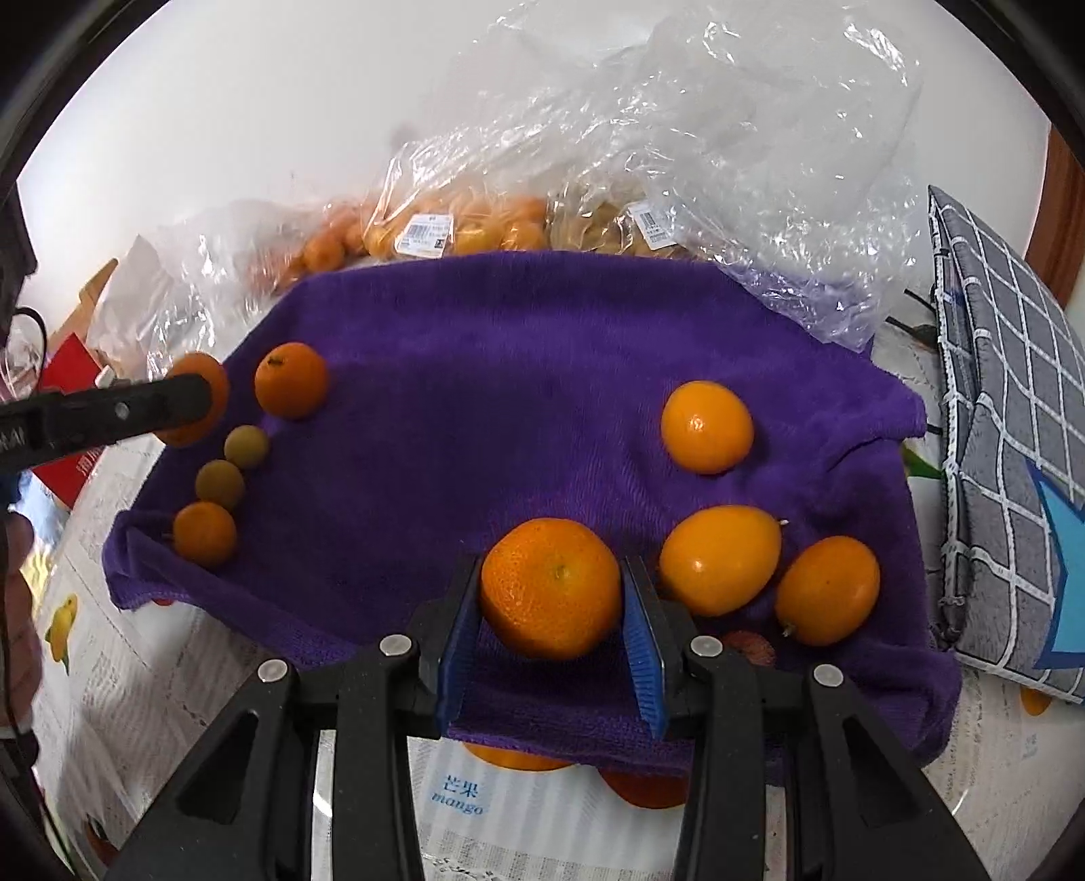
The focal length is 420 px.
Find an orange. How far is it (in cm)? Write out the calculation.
Pixel: (551, 591)
Endpoints: (480, 589), (620, 589)
Size in pixels = 620 - 480 = 140 px
True size: about 3.6 cm
Depth = focal length * true size / size in pixels = 420 * 3.6 / 140 = 10.8 cm
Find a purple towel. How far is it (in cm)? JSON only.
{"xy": [499, 390], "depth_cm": 19.0}
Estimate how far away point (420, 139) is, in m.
0.270
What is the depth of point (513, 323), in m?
0.220
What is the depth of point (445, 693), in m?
0.069
